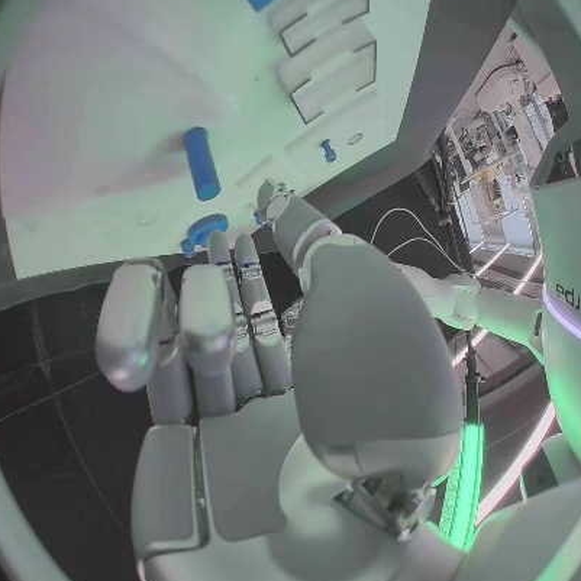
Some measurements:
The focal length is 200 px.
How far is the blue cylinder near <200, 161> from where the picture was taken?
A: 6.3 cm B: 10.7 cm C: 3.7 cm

B

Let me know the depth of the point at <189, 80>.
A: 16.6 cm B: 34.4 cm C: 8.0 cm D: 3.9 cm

C

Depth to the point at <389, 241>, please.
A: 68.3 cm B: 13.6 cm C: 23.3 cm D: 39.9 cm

A

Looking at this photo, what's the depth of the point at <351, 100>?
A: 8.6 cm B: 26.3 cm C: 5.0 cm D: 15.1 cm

D

